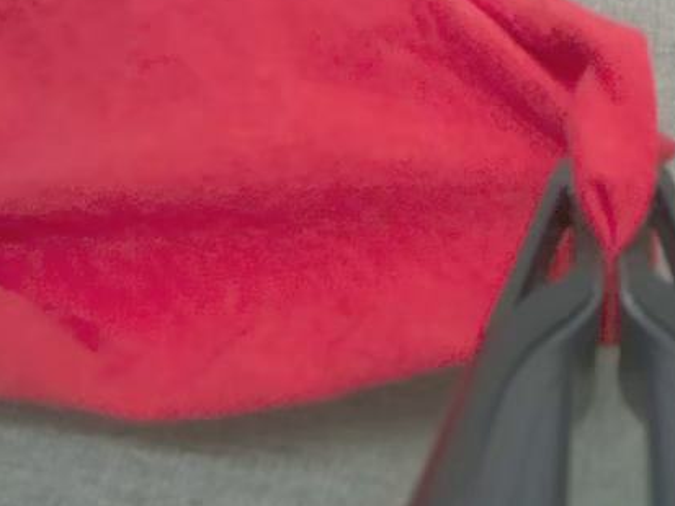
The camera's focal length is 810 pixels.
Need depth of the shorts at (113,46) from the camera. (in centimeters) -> 18.4 centimeters.
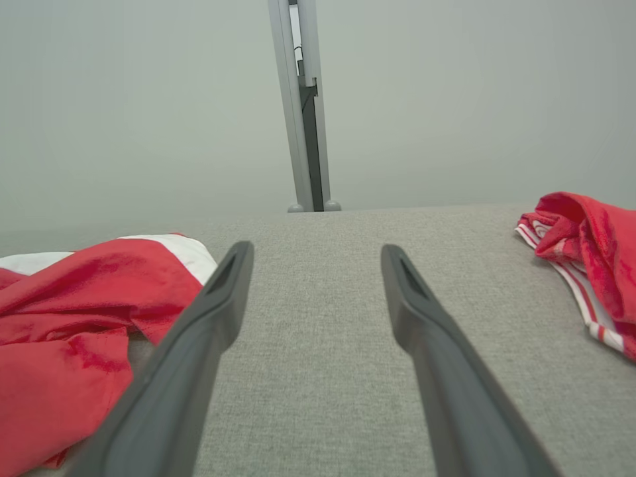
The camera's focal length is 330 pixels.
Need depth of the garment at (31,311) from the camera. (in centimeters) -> 20.5 centimeters.
